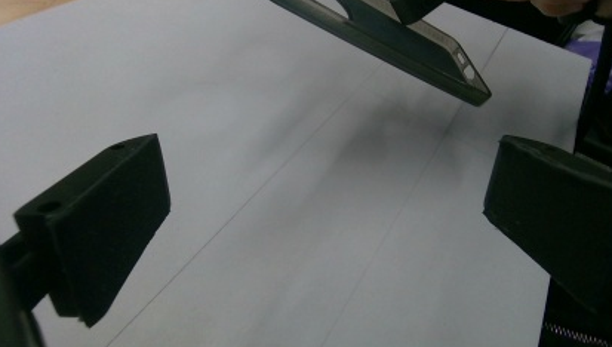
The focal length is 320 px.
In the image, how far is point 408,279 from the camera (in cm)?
21.0

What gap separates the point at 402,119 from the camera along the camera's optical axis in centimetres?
29.8

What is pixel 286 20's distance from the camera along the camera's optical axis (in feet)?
1.212

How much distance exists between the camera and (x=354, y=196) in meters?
0.242

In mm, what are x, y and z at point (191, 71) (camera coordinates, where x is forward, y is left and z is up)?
(298, 106, 94)

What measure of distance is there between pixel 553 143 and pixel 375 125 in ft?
0.582

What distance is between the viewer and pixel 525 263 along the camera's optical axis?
0.228m

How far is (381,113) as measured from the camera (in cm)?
29.9

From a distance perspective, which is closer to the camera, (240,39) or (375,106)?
(375,106)

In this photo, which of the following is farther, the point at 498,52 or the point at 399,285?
the point at 498,52

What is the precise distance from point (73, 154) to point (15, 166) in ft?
0.114

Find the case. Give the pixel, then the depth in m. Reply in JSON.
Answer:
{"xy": [406, 40], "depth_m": 0.220}

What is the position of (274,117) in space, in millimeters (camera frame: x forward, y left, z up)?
(278, 27, 48)

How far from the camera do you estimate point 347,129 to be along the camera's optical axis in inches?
11.05

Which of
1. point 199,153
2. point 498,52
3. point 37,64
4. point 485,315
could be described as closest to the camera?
point 485,315

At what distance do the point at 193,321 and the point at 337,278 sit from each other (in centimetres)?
8.8

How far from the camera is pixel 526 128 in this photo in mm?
314

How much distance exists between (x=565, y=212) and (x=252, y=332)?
6.41 inches
